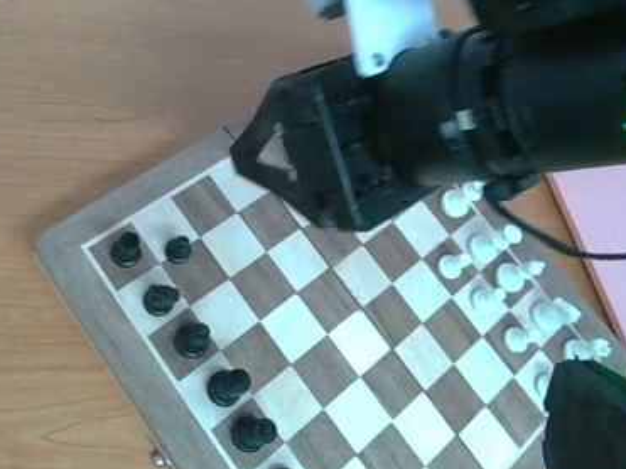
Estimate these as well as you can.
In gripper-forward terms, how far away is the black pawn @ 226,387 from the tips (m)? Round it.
0.19 m

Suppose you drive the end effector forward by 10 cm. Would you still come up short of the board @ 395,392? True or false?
True

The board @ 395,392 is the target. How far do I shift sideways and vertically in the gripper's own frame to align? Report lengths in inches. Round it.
Right by 4 in, then down by 9 in

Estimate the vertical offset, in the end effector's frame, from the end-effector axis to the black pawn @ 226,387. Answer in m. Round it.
Down by 0.18 m

